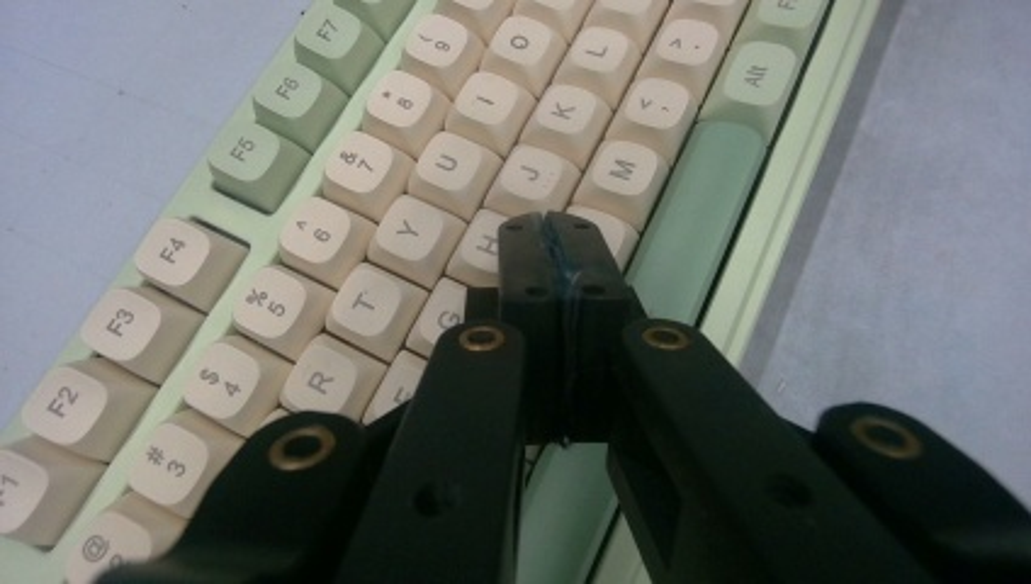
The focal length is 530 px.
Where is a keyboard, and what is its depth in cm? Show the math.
Location: (365, 183)
Opposite edges: (78, 333), (849, 69)
Size in pixels = sqrt((849 - 78)^2 + (333 - 69)^2) = 815 px
Real size ≈ 18.9 cm
Distance = focal length * real size / size in pixels = 530 * 18.9 / 815 = 12.3 cm
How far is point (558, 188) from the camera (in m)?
0.120
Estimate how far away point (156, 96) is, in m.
0.189
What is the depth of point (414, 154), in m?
0.127
